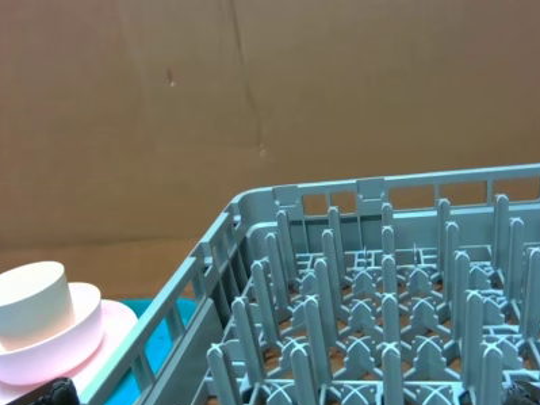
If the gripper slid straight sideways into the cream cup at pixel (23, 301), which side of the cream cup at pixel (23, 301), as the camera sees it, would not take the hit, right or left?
left
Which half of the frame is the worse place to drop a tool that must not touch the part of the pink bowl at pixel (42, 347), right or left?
left
